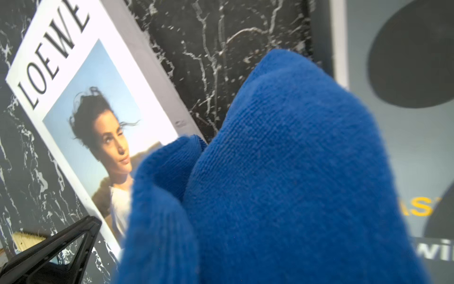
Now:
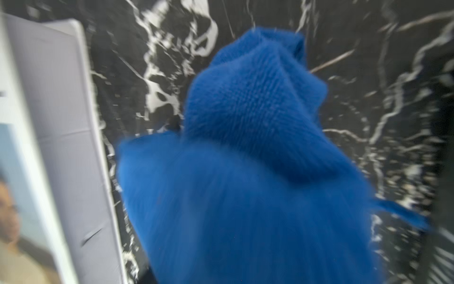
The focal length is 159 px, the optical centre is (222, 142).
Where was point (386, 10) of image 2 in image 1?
out of view
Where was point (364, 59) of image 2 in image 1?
out of view
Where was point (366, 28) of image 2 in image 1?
out of view
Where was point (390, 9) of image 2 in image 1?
out of view
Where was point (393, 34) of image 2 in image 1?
out of view
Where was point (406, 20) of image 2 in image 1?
out of view
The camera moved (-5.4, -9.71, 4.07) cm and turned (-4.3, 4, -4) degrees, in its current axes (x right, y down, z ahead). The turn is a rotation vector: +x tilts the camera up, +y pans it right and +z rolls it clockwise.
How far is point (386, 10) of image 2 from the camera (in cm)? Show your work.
Same point in image 1: out of view, so can't triangulate
Depth by eye ≈ 8.2 cm
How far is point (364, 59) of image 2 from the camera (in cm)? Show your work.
Same point in image 1: out of view, so can't triangulate
Depth by eye ≈ 8.8 cm
